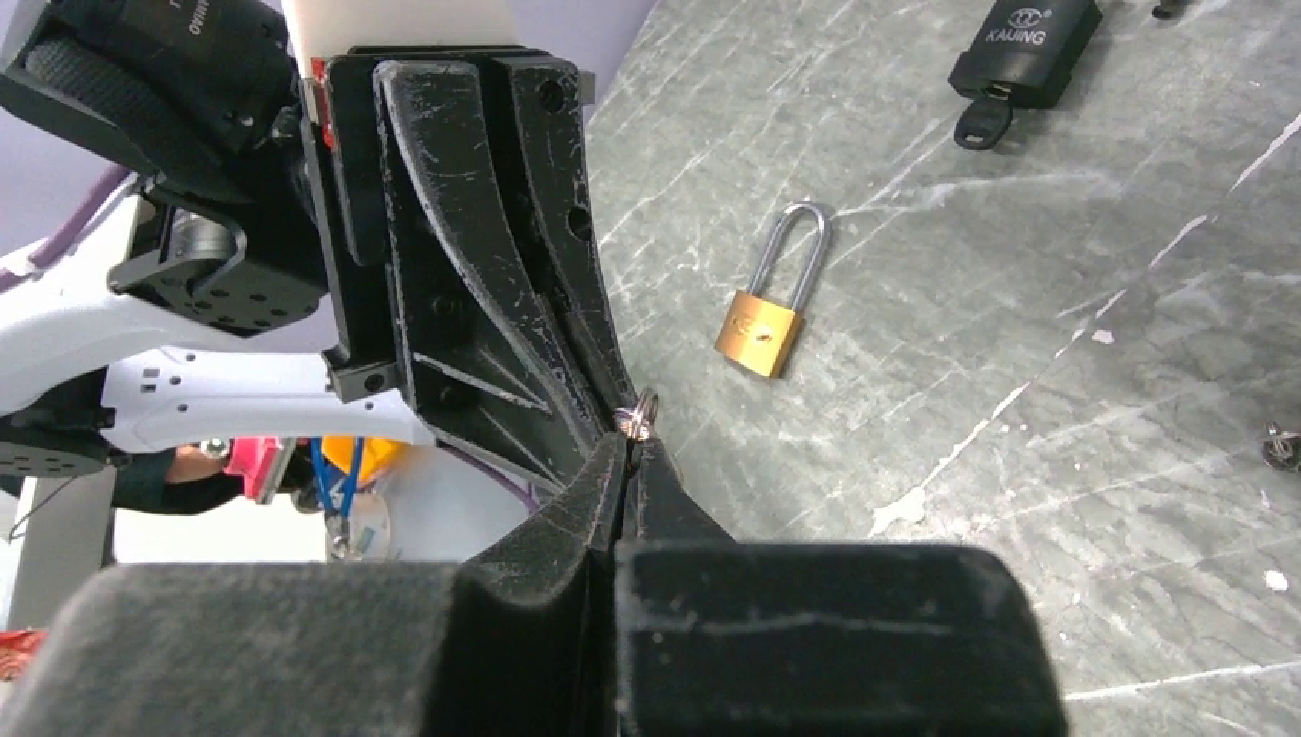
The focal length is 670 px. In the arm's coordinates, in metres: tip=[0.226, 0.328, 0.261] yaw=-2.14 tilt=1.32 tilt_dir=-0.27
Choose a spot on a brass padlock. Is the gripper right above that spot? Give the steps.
Brass padlock: at (761, 326)
Going straight down, the gripper lands at: (1053, 517)
Gap right in the picture ≈ -0.150 m
Gap up in the picture ≈ 0.133 m
Picture right, in the arm's axes = (cos(yaw), sin(yaw)) = (cos(-2.14), sin(-2.14)) = (-0.539, -0.842)
Picture up, in the arm's axes = (-sin(yaw), cos(yaw)) = (0.842, -0.539)
Move = gap right * picture right + gap up * picture up = -0.150 * (-0.539, -0.842) + 0.133 * (0.842, -0.539) = (0.193, 0.055) m
Target = tip + move = (0.226, 0.328) + (0.193, 0.055) = (0.419, 0.383) m
Distance to move = sqrt(0.193^2 + 0.055^2) = 0.201 m
Lined up (within 0.02 m)? 0.201 >= 0.02, so no
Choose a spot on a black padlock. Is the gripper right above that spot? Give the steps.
Black padlock: at (1010, 76)
Going straight down, the gripper lands at: (1053, 517)
Gap right in the picture ≈ 0.028 m (as if seen from straight overhead; perspective puts the point's pixel left of the landing spot)
Gap up in the picture ≈ 0.211 m
Picture right, in the arm's axes = (cos(yaw), sin(yaw)) = (cos(-2.14), sin(-2.14)) = (-0.539, -0.842)
Picture up, in the arm's axes = (-sin(yaw), cos(yaw)) = (0.842, -0.539)
Move = gap right * picture right + gap up * picture up = 0.028 * (-0.539, -0.842) + 0.211 * (0.842, -0.539) = (0.163, -0.137) m
Target = tip + move = (0.226, 0.328) + (0.163, -0.137) = (0.389, 0.191) m
Distance to move = sqrt(0.163^2 + (-0.137)^2) = 0.213 m
Lined up (within 0.02 m)? 0.213 >= 0.02, so no
